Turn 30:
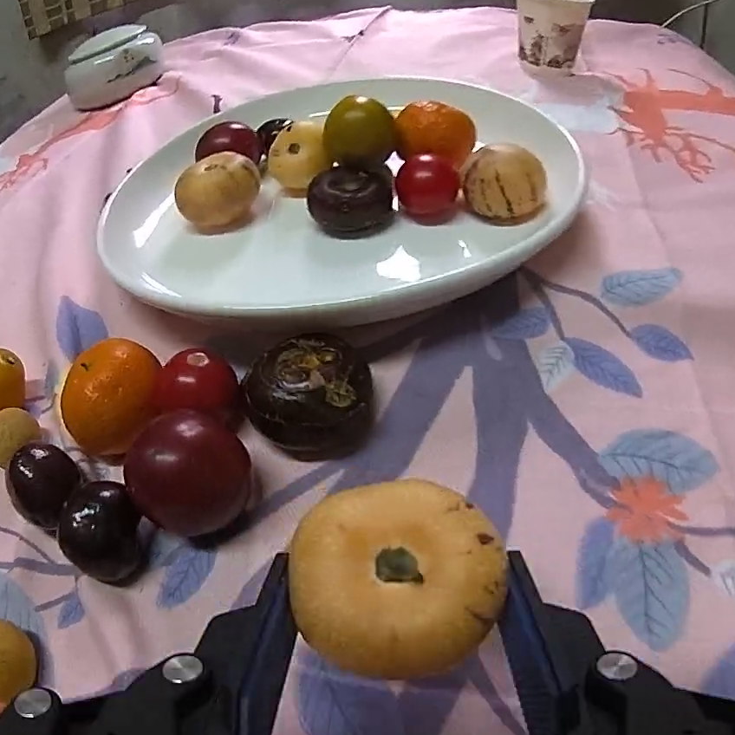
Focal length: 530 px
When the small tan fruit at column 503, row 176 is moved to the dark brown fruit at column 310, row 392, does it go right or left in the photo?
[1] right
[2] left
[2] left

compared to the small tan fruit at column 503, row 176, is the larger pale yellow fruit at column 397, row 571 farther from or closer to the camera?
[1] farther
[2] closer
[2] closer

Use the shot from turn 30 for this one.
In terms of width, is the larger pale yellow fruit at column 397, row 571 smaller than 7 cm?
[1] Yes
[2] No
[1] Yes

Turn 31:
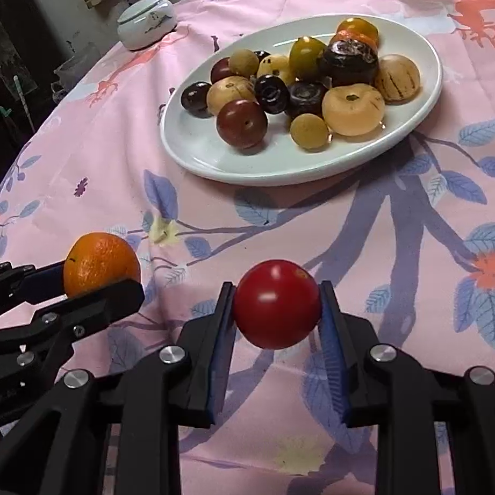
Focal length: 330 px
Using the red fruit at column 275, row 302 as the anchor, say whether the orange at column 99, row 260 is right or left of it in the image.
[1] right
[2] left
[2] left

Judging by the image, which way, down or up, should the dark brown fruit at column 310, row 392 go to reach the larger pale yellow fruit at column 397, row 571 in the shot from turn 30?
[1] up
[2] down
[2] down

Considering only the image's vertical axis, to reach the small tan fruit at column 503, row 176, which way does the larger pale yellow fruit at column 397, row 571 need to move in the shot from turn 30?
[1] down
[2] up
[2] up

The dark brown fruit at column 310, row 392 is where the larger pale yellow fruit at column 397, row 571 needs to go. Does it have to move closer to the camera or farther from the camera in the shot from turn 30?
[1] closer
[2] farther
[2] farther

